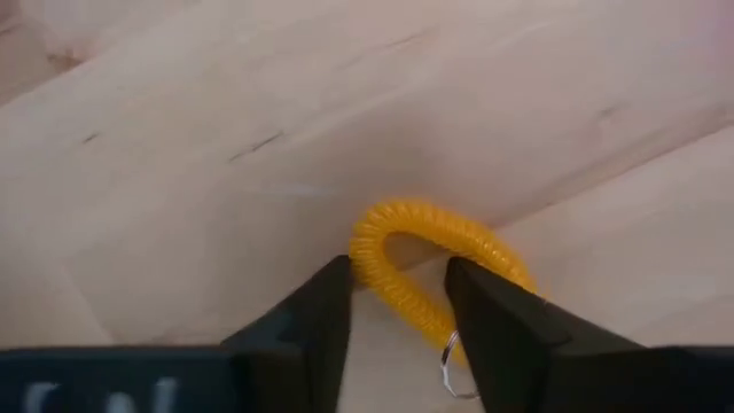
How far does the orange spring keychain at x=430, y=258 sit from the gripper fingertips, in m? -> It measures 0.009 meters.
